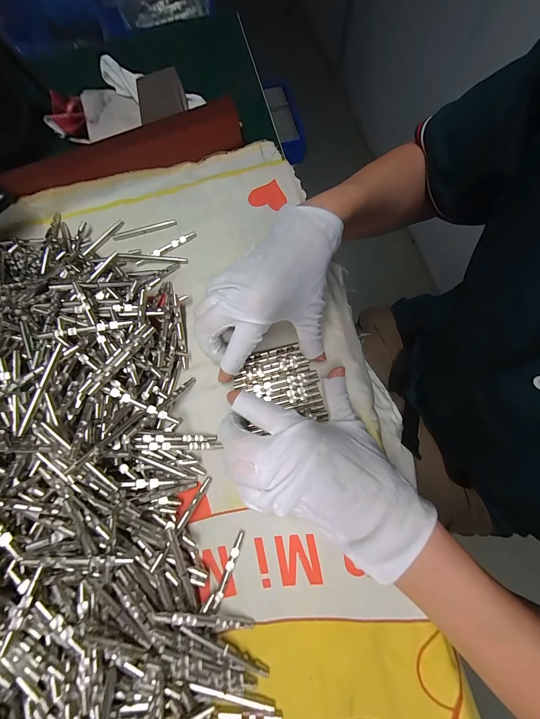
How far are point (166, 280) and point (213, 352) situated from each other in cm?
10.4

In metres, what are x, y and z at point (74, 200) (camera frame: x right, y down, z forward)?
(-0.210, -0.170, 0.288)

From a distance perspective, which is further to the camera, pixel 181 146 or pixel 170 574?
pixel 181 146

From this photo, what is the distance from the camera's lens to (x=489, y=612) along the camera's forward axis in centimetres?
15.1

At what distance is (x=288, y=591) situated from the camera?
20.0 centimetres

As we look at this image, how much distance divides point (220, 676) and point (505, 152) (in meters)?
0.403

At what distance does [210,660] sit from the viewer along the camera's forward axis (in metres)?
0.181

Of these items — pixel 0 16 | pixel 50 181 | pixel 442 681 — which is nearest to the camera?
pixel 442 681

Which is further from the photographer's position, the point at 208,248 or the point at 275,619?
the point at 208,248

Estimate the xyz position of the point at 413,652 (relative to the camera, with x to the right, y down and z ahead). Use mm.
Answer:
(99, 202, 185)

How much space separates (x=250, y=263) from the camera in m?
0.201

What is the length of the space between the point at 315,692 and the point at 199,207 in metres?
0.418

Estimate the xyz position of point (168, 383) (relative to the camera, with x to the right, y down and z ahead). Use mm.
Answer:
(-91, 21, 241)

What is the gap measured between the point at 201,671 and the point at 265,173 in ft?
1.407

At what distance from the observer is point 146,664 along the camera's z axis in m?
0.176

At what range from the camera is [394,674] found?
0.182 meters

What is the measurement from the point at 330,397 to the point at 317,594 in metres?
0.145

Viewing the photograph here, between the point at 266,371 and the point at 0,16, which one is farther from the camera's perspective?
the point at 0,16

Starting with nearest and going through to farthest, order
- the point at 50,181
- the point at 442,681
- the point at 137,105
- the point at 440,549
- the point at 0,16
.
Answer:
1. the point at 440,549
2. the point at 442,681
3. the point at 50,181
4. the point at 137,105
5. the point at 0,16

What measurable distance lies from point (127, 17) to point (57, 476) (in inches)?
48.06

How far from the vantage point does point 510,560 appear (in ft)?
1.533

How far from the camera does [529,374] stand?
15.6 centimetres

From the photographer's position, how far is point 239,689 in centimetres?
18.3
